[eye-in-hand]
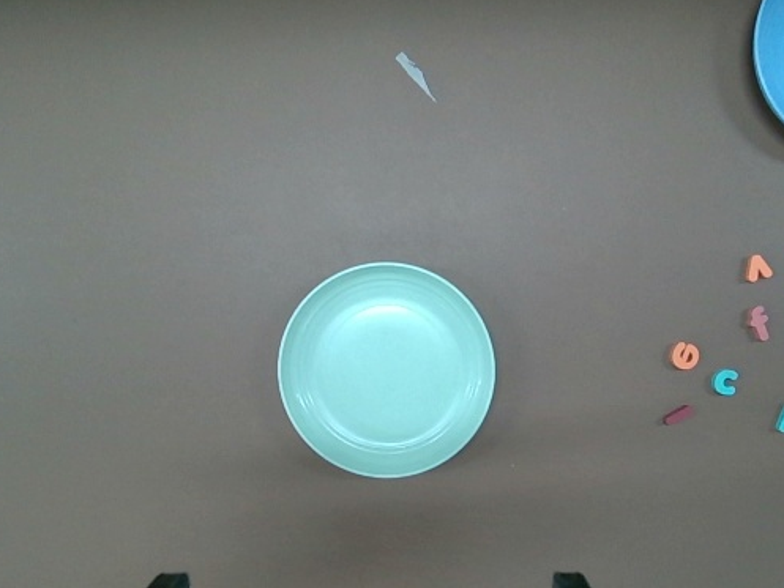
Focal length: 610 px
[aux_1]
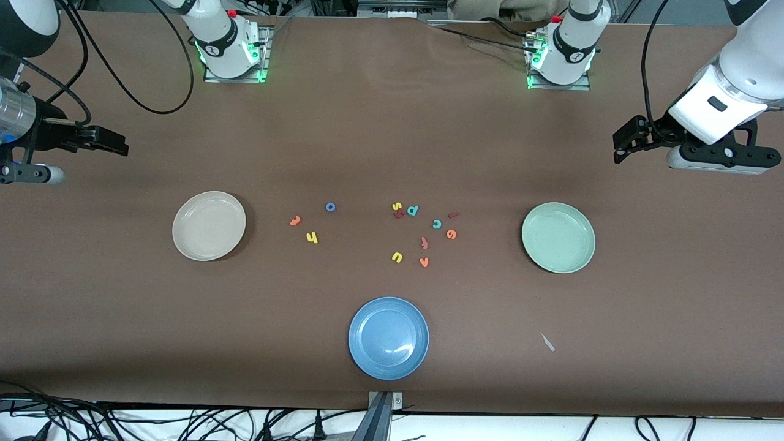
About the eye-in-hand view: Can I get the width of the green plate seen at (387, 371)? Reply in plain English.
In reality, the green plate seen at (387, 371) is 19.9cm wide.
